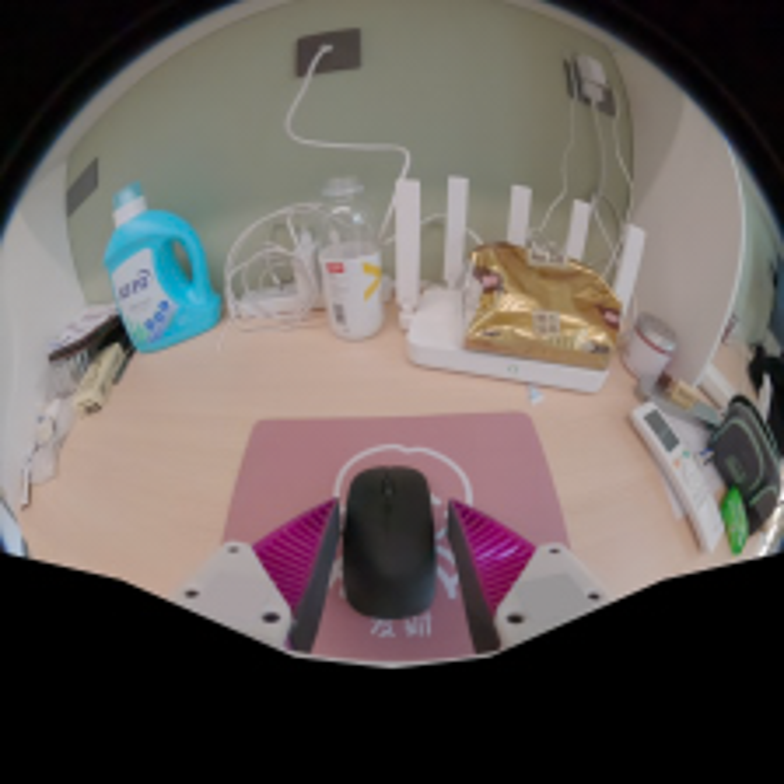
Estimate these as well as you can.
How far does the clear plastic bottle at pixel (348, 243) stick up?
Around 7.0 inches
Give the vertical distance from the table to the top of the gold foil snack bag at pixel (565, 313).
Around 4.7 inches
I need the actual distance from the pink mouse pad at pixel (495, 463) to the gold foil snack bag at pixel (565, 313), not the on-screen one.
Around 6.1 inches
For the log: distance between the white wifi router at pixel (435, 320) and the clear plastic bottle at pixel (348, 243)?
Around 5.0 inches
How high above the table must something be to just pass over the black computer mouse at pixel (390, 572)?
Around 1.8 inches
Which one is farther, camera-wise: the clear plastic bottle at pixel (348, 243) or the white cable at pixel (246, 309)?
The white cable
